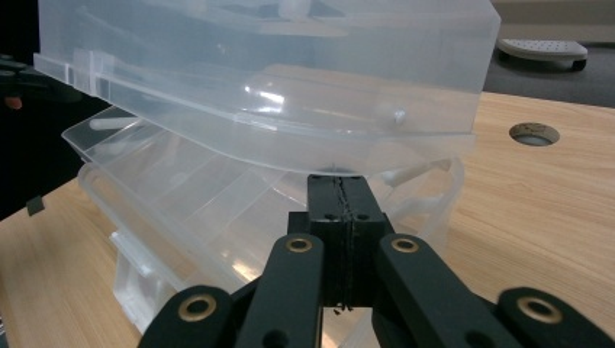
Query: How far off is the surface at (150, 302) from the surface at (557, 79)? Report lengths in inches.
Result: 73.2
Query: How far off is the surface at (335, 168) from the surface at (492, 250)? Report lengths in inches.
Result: 8.9
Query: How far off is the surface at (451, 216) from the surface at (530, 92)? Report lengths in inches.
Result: 58.6
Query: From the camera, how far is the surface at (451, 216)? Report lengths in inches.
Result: 12.0
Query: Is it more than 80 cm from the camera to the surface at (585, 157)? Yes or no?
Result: no
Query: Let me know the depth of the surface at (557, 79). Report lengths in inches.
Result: 57.4
